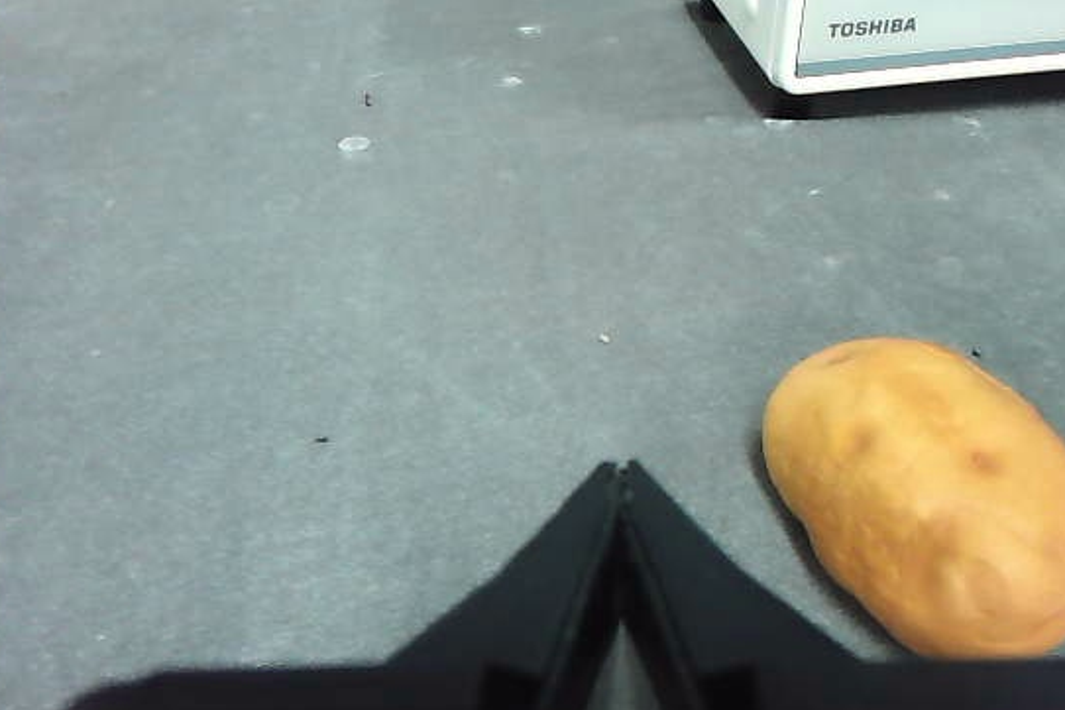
check: width of the orange-brown potato @ (938, 496) < 40 millimetres? Return a boolean.
Answer: False
Give me a length estimate for the orange-brown potato @ (938, 496). Give it in mm.
Answer: 87 millimetres.
